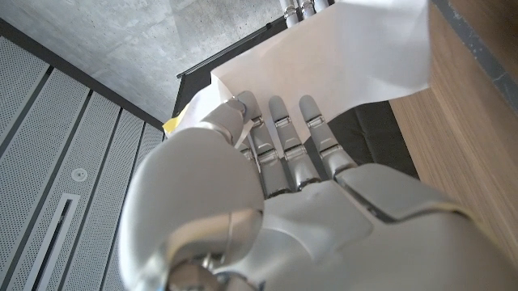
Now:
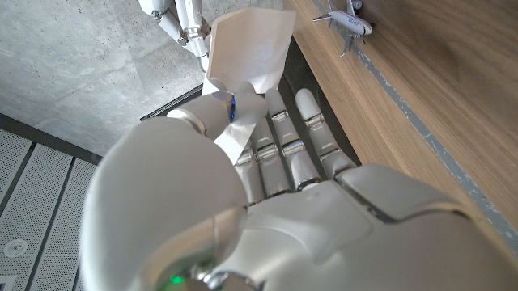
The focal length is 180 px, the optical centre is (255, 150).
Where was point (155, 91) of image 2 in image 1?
[192, 48]
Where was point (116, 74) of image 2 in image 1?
[157, 28]
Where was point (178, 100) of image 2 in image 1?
[212, 58]
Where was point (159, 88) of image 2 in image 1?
[196, 45]
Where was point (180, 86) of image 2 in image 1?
[215, 44]
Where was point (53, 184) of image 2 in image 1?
[106, 128]
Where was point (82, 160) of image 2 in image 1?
[128, 111]
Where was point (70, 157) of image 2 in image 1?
[118, 107]
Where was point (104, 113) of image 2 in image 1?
[146, 68]
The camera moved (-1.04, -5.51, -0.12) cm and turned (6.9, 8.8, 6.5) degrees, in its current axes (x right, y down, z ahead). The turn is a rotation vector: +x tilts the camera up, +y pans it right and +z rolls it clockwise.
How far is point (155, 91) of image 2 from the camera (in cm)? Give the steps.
Match in image 1: (192, 48)
Lens distortion: small, but non-square pixels can throw off triangulation
Estimated depth ~ 100.5 cm
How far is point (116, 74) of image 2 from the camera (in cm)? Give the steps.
Match in image 1: (157, 28)
Lens distortion: small, but non-square pixels can throw off triangulation
Estimated depth ~ 89.1 cm
